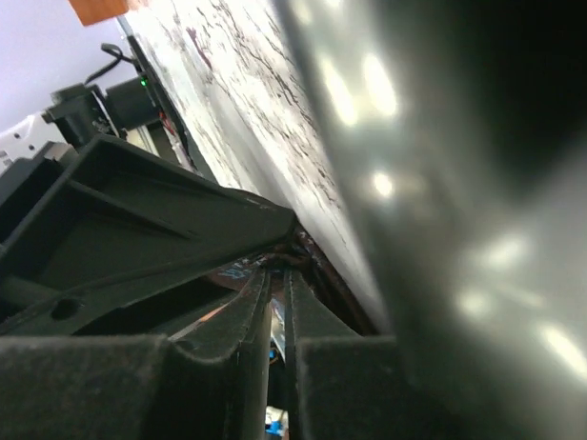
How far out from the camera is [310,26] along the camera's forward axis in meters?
0.069

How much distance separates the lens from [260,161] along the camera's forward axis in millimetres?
159

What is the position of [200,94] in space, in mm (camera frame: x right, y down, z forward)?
(-54, -73, 219)

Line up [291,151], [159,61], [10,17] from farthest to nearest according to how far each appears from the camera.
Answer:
[10,17] → [159,61] → [291,151]

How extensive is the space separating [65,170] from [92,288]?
0.045 metres

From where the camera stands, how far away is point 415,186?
62 mm

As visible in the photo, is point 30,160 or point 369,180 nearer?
point 369,180

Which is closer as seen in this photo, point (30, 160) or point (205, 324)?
point (205, 324)

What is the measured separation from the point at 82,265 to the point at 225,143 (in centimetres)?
11.4

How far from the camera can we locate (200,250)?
13.3 centimetres

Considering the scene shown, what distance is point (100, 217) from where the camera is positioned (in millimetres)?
139

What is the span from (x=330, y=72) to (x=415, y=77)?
24 millimetres

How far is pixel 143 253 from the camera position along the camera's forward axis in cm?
13.1

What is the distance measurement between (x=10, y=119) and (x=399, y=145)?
0.917 metres

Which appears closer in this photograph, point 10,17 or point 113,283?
point 113,283

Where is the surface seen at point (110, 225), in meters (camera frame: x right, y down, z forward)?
(-0.067, 0.002, 0.137)

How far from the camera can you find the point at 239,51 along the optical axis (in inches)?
4.50

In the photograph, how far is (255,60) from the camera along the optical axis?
0.343 feet

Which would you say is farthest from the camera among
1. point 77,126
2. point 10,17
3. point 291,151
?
point 10,17

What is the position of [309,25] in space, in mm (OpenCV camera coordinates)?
(3, -36, 69)

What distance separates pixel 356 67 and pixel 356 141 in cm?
1.5

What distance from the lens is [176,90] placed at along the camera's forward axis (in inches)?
13.01
